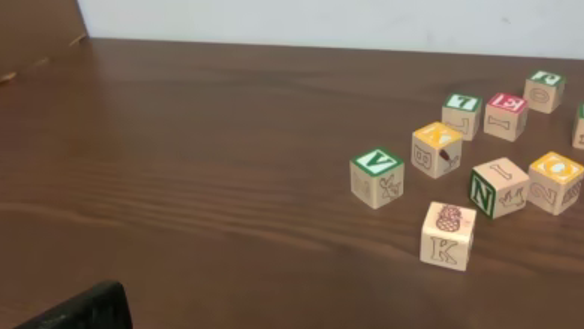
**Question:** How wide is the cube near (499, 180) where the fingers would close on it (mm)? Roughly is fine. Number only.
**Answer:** 43

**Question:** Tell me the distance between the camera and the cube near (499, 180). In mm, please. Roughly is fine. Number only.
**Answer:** 341

